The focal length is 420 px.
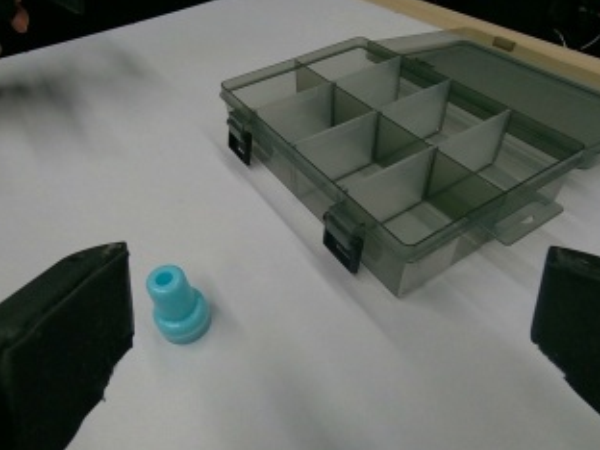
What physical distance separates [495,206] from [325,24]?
35.8 centimetres

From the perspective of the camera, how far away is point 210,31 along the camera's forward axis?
1.593 feet

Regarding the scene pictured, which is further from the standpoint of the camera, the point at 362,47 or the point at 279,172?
the point at 362,47

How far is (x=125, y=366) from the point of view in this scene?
197 millimetres

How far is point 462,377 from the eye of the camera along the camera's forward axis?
18.2cm

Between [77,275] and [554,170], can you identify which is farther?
[554,170]

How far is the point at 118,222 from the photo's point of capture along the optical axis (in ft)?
0.88

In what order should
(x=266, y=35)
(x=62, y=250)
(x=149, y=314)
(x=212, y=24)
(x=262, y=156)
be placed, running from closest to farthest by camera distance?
(x=149, y=314), (x=62, y=250), (x=262, y=156), (x=266, y=35), (x=212, y=24)

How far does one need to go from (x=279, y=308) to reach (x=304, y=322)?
15 mm

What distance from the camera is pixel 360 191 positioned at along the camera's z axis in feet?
0.72

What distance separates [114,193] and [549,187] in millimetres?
273

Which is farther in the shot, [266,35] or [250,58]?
[266,35]

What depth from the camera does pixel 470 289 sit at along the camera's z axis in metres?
0.21

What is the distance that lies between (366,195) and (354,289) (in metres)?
0.05

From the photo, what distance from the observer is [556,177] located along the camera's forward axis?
0.22 meters

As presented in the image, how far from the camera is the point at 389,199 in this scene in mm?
240

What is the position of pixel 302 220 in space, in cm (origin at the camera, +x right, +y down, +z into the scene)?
(0.2, -0.3, 25.8)

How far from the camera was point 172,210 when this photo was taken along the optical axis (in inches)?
10.72

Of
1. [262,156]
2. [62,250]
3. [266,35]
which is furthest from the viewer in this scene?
[266,35]

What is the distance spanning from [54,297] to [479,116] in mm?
282

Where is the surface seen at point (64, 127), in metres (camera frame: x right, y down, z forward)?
(-0.205, -0.084, 0.356)

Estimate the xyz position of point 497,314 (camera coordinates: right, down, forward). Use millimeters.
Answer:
(95, 43, 203)

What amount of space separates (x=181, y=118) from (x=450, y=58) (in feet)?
0.80
